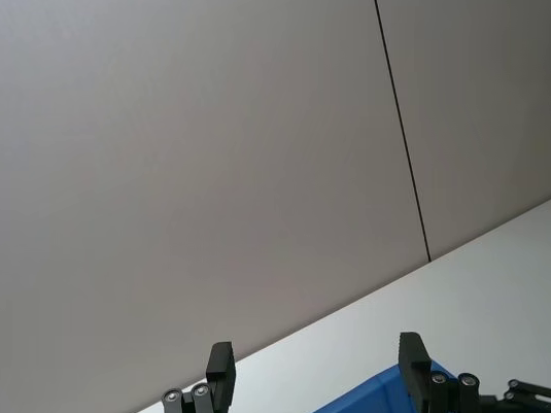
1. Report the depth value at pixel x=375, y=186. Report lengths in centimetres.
approx. 61.0 cm
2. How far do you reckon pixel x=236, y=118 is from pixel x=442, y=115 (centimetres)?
approx. 33.2 cm
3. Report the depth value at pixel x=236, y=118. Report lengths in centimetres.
approx. 52.5 cm
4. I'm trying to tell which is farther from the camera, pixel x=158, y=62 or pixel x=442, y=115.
pixel x=442, y=115
